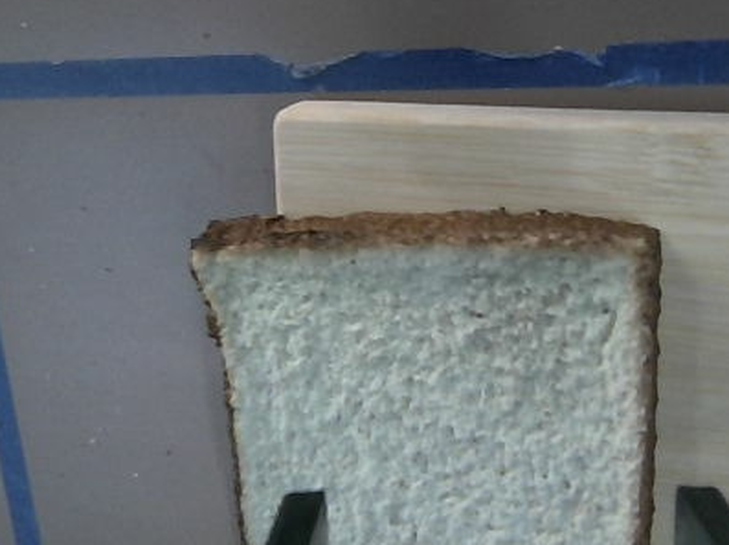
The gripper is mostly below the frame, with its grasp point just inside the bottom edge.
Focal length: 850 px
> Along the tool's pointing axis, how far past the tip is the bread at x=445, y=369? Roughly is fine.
About 3 centimetres, forward only.
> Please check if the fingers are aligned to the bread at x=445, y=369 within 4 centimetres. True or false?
True
